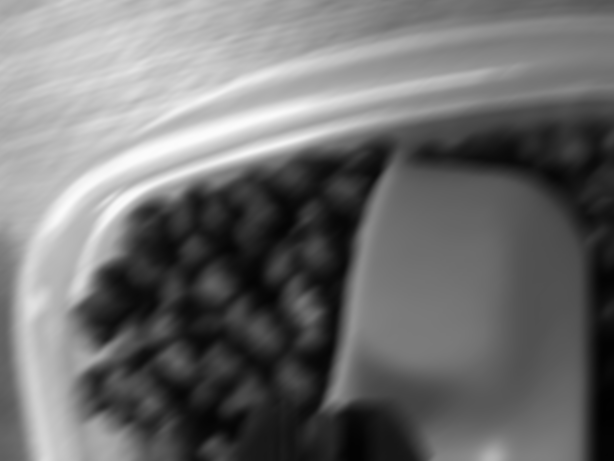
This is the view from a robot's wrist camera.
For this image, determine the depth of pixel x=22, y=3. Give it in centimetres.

approximately 27.5 cm

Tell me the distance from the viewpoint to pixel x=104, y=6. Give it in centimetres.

approximately 25.6 cm

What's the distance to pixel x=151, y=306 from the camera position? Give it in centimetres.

approximately 17.3 cm

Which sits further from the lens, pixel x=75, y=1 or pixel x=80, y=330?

pixel x=75, y=1

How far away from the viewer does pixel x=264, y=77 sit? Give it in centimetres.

approximately 22.7 cm

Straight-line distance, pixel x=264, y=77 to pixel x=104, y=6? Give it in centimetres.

approximately 6.4 cm

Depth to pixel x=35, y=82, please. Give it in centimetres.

approximately 27.7 cm

